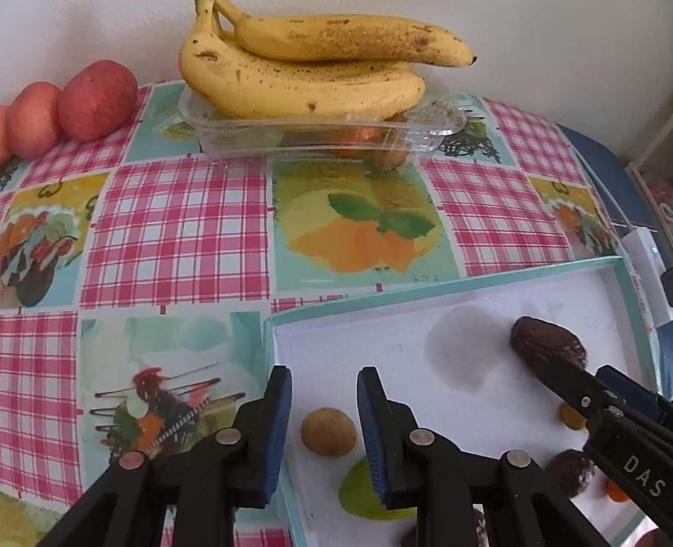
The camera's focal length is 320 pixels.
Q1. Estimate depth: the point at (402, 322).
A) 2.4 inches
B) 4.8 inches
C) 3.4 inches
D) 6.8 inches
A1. D

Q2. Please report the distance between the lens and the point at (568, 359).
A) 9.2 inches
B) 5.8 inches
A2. B

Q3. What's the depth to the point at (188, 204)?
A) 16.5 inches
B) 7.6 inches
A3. B

